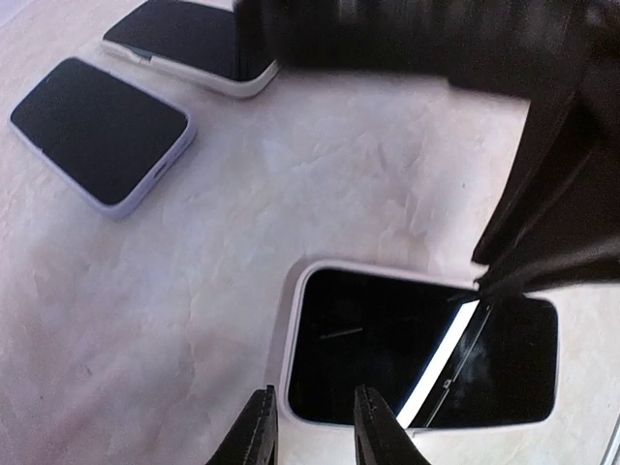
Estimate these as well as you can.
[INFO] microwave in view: NO
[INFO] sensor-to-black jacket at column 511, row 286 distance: not in frame
